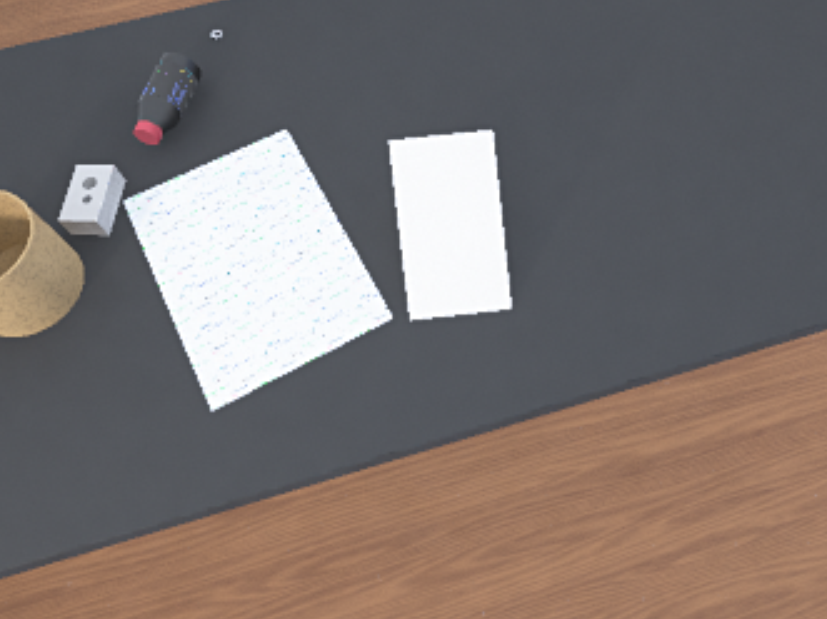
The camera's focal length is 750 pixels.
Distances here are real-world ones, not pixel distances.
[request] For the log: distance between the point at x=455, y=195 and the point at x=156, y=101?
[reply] 39.2 centimeters
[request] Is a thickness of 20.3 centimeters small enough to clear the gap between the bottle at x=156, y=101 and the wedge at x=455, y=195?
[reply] Yes
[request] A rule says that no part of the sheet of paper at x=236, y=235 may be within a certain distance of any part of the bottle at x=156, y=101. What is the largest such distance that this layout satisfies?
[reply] 4.8 centimeters
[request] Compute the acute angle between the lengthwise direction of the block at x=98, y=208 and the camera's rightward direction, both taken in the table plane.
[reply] 85°
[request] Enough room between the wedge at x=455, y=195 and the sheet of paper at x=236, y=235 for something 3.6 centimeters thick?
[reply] No
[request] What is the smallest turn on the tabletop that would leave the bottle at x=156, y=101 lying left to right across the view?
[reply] 76°
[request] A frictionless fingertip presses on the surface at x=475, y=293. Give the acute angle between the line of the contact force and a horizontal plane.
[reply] 59°
